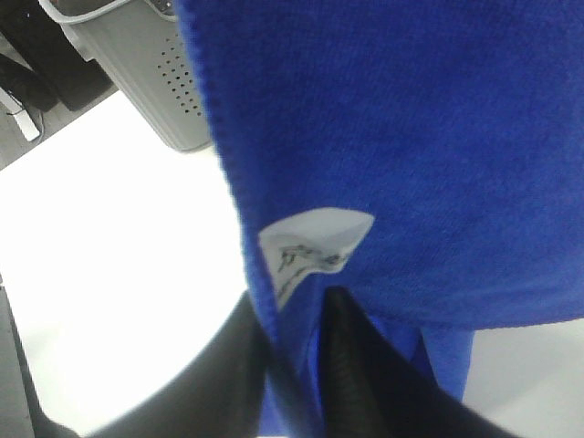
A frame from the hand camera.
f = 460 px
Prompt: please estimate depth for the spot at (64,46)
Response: 1952 mm

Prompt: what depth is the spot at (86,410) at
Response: 385 mm

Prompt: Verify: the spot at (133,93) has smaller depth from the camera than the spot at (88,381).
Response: no

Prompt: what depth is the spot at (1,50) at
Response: 2345 mm

